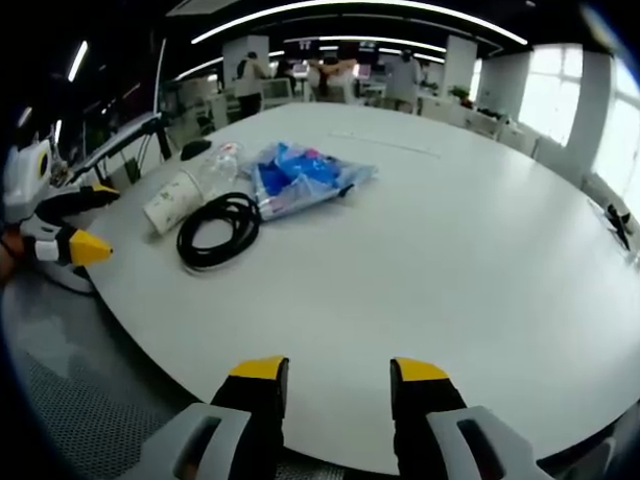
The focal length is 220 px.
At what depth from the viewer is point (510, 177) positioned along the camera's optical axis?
16.26 inches

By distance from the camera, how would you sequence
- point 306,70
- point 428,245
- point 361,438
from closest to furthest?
point 361,438 → point 428,245 → point 306,70

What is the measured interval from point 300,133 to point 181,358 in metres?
0.57

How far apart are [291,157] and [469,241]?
280mm

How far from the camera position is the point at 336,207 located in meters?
0.29

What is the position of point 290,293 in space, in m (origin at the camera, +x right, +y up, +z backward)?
(-0.026, -0.048, -0.192)

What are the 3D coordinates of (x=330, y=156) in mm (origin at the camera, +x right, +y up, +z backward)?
(19, 168, -418)

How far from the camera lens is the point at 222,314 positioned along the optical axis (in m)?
0.18

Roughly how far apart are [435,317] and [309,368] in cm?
11.6

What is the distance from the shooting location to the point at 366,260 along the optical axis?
218 millimetres

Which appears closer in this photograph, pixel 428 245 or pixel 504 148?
pixel 428 245

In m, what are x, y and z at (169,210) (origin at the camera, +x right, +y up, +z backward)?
(-0.201, 0.043, -0.244)

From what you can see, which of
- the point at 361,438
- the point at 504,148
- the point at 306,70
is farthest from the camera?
the point at 306,70

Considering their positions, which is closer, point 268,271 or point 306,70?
point 268,271

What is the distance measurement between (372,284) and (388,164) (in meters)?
0.28

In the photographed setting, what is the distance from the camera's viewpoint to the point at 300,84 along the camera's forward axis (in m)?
2.71

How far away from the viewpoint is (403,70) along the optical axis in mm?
1898

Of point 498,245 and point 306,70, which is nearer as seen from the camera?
point 498,245

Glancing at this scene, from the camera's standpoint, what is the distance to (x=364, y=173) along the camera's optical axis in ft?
1.01

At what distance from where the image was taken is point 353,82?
6.794ft

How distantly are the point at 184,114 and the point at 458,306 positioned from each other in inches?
210.27

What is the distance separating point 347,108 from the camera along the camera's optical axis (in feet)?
2.90

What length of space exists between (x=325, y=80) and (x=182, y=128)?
344.6cm
